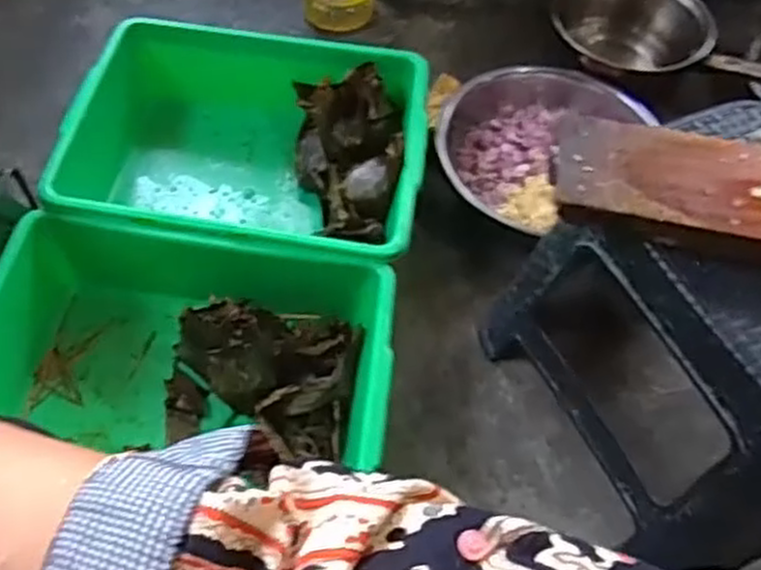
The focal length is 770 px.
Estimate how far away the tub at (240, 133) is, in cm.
90.4
